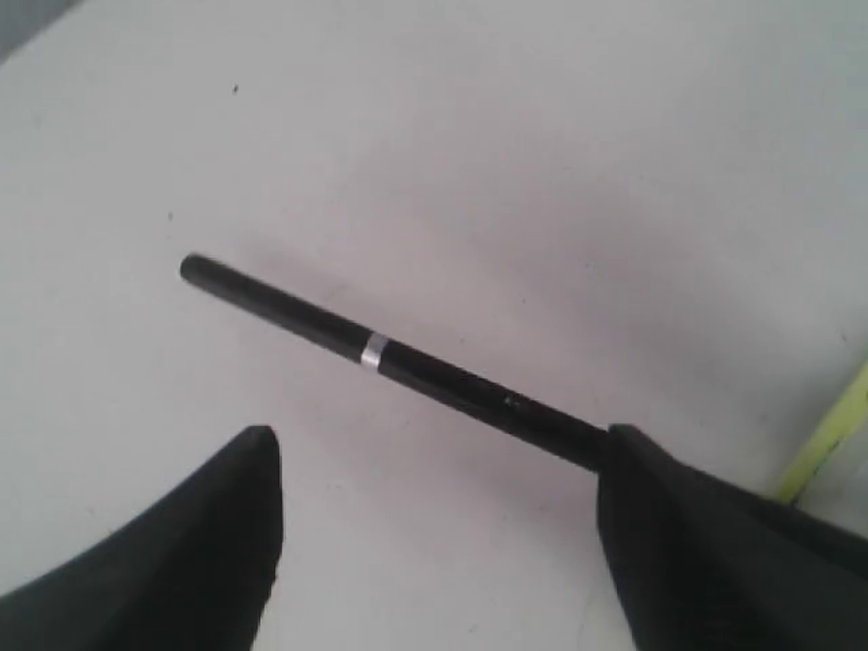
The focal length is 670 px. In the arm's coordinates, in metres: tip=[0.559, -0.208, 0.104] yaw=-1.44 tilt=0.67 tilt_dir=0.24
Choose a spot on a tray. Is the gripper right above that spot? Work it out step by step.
Tray: pixel (823, 437)
Spot straight below the gripper: (460, 485)
Offset right in the picture ≈ 0.101 m
Offset up in the picture ≈ 0.013 m
Picture right, in the arm's axes = (cos(yaw), sin(yaw)) = (cos(-1.44), sin(-1.44)) = (0.130, -0.991)
Picture up, in the arm's axes = (-sin(yaw), cos(yaw)) = (0.991, 0.130)
Move = offset right × picture right + offset up × picture up = 0.101 × (0.130, -0.991) + 0.013 × (0.991, 0.130) = (0.026, -0.098) m
Goal = tip + move = (0.559, -0.208) + (0.026, -0.098) = (0.585, -0.306) m
Distance to move = √(0.026² + (-0.098)²) = 0.101 m
Lined up (within 0.02 m)? 0.101 ≥ 0.02, so no
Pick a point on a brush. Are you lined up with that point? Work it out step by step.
Brush: pixel (436, 376)
Spot straight below the gripper: (460, 485)
Offset right in the picture ≈ -0.004 m
Offset up in the picture ≈ 0.026 m
Picture right, in the arm's axes = (cos(yaw), sin(yaw)) = (cos(-1.44), sin(-1.44)) = (0.130, -0.991)
Picture up, in the arm's axes = (-sin(yaw), cos(yaw)) = (0.991, 0.130)
Move = offset right × picture right + offset up × picture up = -0.004 × (0.130, -0.991) + 0.026 × (0.991, 0.130) = (0.025, 0.007) m
Goal = tip + move = (0.559, -0.208) + (0.025, 0.007) = (0.584, -0.201) m
Distance to move = √(0.025² + 0.007²) = 0.026 m
Lined up (within 0.02 m)? 0.026 ≥ 0.02, so no
